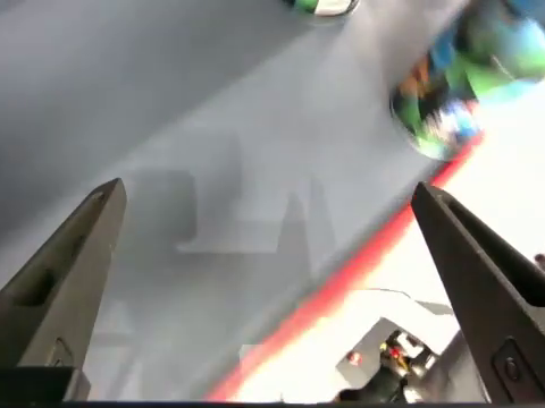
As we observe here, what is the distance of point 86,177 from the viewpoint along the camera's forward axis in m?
0.229

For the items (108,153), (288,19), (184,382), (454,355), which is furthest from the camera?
(454,355)

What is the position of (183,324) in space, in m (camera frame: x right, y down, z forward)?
(-0.049, 0.068, 0.204)

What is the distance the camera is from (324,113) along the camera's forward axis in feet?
0.877

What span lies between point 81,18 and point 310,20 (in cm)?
17.4

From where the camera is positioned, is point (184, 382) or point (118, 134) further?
point (118, 134)

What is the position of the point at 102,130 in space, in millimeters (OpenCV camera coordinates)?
(-113, -48, 242)

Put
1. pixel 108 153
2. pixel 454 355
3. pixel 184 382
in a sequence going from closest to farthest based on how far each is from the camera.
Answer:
1. pixel 184 382
2. pixel 108 153
3. pixel 454 355

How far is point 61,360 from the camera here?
0.079 metres

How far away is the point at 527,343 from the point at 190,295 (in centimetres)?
16.5

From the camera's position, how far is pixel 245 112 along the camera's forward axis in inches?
10.22

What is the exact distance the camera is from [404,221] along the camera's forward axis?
0.245 meters

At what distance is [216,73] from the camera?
0.882ft

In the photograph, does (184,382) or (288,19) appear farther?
(288,19)

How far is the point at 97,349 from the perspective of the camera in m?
0.194

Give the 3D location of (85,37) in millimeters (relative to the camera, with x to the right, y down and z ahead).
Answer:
(-136, -122, 265)

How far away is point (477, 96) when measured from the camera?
0.730 feet

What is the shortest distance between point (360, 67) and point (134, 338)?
24.2cm

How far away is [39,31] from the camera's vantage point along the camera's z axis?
10.32 inches

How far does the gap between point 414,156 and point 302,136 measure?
0.255ft

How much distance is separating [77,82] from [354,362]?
91.3 centimetres

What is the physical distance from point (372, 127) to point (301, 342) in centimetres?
15.3
